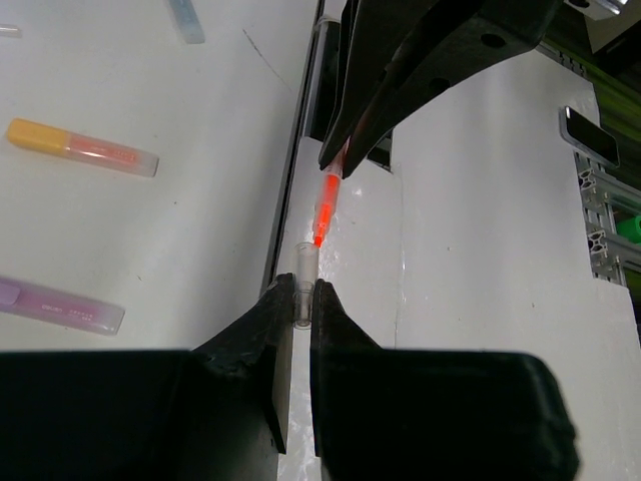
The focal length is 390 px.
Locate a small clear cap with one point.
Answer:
(302, 276)

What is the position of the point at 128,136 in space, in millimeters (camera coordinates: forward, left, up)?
(383, 188, 105)

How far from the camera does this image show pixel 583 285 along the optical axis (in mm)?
601

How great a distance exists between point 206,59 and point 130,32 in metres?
0.08

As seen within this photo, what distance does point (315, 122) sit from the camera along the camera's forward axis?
18.60 inches

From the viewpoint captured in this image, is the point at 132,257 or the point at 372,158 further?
the point at 372,158

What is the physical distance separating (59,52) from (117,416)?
18.53 inches

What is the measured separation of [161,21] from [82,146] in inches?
7.54

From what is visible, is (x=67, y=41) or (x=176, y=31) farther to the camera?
(x=176, y=31)

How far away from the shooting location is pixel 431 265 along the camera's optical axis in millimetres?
491

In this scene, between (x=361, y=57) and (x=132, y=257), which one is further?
(x=132, y=257)

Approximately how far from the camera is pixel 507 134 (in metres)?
0.64

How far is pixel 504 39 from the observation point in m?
0.11

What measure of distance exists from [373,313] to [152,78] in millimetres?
345

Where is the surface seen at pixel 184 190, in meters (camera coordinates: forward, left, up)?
(0.390, 0.135, 0.053)

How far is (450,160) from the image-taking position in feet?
1.86

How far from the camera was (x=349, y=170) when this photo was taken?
0.20 metres

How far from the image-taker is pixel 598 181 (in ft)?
2.22
